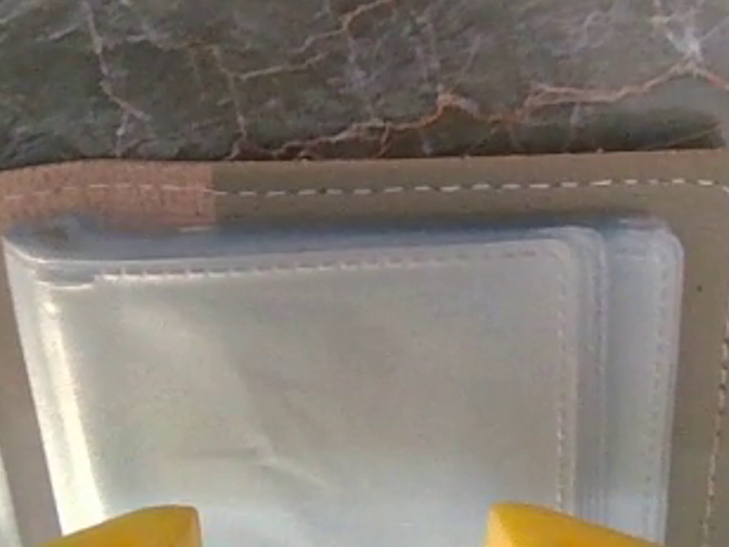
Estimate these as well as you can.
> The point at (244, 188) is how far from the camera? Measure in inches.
About 4.0 in.
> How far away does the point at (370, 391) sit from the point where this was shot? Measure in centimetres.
Somewhere near 10.8 cm.
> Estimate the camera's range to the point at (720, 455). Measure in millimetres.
Close to 113 mm.
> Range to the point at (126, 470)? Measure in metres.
Estimated at 0.114 m.
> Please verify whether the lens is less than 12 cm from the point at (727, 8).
Yep
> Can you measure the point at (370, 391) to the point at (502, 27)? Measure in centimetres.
The distance is about 4.3 cm.
